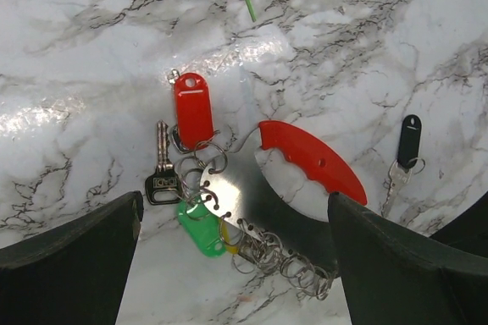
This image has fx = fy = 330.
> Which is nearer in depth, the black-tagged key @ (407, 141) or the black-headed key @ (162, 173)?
the black-headed key
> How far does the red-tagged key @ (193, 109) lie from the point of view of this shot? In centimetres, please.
21.1 cm
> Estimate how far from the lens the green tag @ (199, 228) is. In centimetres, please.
22.0 cm
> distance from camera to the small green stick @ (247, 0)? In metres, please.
0.225 m
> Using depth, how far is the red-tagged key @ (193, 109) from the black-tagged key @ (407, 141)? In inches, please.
7.6 in
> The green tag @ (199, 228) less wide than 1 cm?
no
